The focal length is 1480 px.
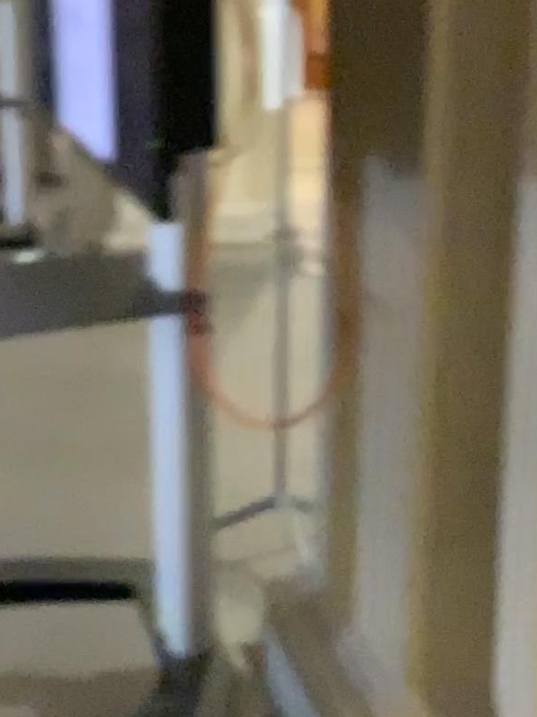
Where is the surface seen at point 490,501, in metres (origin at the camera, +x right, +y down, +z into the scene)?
(0.35, 0.22, 2.34)

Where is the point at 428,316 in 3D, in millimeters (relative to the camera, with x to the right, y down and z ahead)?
(242, -64, 2265)

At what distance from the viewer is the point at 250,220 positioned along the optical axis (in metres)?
3.16

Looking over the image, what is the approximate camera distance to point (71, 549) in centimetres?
366

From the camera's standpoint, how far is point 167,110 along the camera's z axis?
6.11 feet

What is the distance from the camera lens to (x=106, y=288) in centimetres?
275

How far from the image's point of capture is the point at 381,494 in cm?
241

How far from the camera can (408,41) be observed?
2.23m

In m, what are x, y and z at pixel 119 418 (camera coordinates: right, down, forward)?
(-0.45, 0.19, 4.51)

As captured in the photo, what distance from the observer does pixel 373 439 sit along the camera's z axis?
2.41 meters

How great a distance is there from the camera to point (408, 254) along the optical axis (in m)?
2.28

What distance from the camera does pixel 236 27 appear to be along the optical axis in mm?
2042
